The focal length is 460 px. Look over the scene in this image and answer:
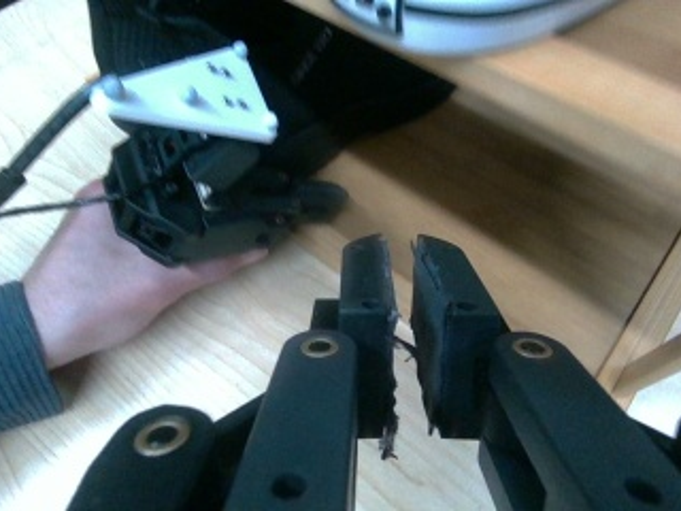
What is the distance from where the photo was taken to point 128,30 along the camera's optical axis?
287 millimetres

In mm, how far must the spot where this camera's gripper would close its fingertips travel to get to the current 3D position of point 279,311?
187

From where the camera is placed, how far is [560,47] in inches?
4.57

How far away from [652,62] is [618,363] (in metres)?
0.192

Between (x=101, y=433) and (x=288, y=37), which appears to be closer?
(x=101, y=433)

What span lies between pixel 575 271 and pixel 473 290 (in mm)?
235

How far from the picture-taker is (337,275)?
0.984 ft

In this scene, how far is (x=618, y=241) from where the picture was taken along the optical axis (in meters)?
0.293

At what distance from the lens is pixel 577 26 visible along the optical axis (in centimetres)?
12.3

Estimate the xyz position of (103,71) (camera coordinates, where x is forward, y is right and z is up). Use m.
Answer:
(0.314, -0.160, 0.124)

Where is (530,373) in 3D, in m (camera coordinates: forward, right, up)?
(0.065, 0.027, -0.017)

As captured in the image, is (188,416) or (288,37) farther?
(288,37)

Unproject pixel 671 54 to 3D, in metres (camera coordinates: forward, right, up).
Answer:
(0.116, 0.086, 0.052)

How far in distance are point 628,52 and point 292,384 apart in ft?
0.394

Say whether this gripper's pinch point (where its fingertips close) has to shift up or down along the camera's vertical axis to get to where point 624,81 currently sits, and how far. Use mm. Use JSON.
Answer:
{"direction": "up", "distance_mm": 48}

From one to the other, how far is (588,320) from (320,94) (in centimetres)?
21.8

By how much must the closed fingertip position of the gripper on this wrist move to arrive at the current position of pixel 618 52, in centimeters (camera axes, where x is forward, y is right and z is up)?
(0.5, 6.0, 5.9)

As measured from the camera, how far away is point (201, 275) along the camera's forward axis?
0.837ft

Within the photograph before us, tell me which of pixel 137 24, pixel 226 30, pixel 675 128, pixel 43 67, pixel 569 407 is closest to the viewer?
pixel 569 407

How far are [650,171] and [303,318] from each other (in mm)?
213

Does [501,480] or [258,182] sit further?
[258,182]

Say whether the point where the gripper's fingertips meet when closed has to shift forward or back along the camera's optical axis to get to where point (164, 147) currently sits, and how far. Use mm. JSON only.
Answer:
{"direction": "forward", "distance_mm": 98}

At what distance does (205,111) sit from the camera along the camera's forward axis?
179mm

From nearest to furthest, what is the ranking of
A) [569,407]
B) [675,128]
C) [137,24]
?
[569,407], [675,128], [137,24]

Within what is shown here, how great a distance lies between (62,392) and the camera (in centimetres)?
27.4

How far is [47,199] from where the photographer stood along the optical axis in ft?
1.139

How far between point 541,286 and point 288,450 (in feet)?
0.864
